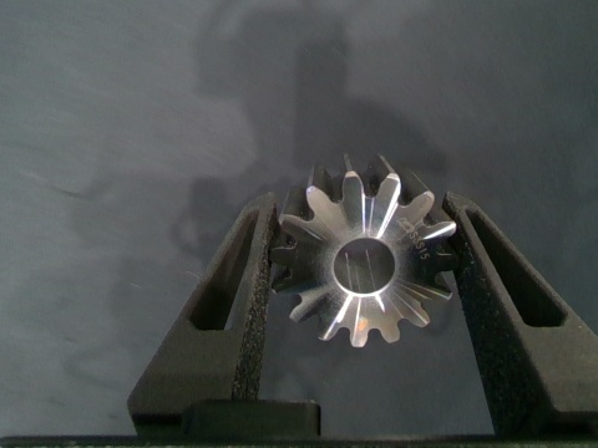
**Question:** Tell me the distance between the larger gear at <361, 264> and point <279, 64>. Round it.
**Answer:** 0.10 m

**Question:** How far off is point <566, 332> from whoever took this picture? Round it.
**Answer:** 0.07 m

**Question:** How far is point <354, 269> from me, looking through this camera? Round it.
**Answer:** 0.10 m

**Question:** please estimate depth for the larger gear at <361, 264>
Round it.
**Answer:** 0.10 m

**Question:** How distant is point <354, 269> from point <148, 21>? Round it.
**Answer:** 0.13 m

